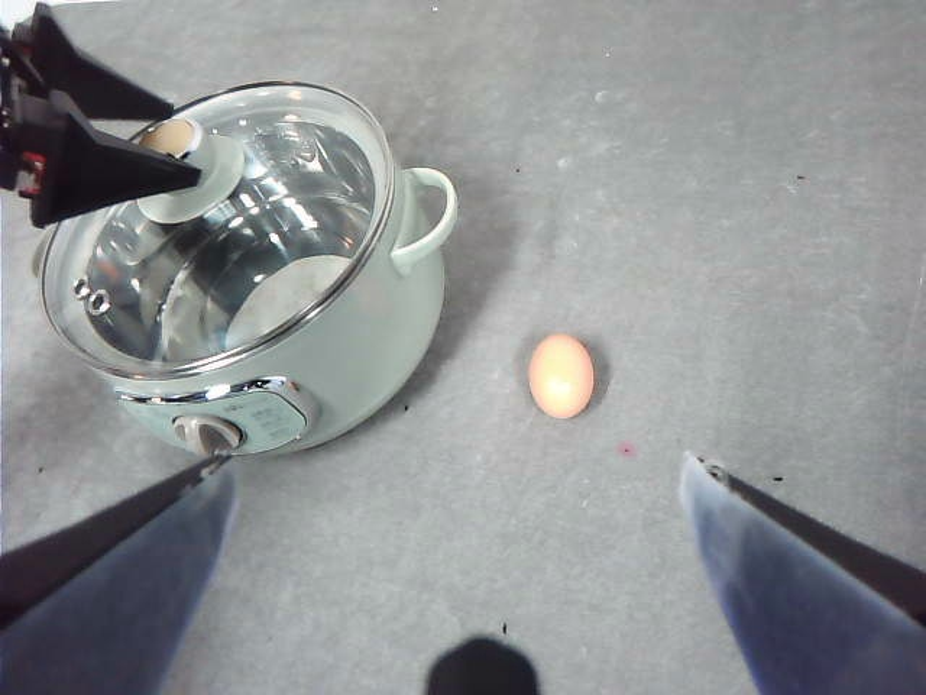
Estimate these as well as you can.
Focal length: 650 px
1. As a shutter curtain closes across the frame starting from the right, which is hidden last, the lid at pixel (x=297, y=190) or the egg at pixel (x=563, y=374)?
The lid
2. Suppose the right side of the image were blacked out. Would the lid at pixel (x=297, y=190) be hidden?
No
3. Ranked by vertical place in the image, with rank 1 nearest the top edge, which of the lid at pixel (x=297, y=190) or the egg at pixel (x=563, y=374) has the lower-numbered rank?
The lid
